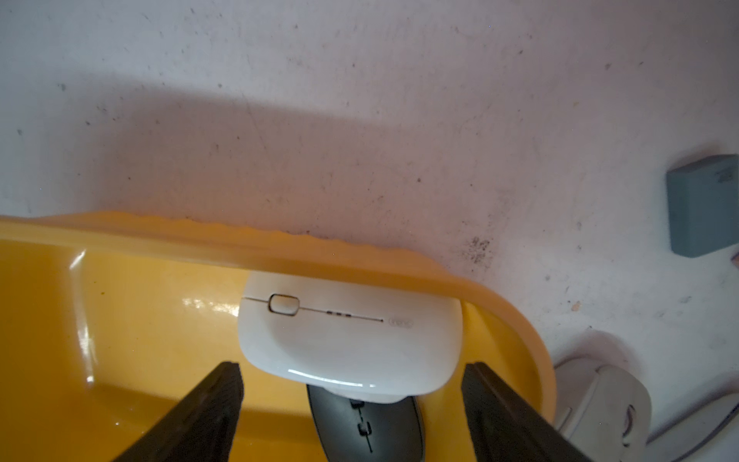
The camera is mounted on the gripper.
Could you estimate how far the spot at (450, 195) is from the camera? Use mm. The spot at (450, 195) sits about 144 millimeters away.
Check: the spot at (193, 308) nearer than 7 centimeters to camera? No.
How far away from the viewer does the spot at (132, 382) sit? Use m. 0.165 meters or so.
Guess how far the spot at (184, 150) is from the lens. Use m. Somewhere near 0.135 meters.
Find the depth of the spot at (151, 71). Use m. Depth: 0.126 meters.
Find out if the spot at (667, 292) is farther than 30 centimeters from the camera No.
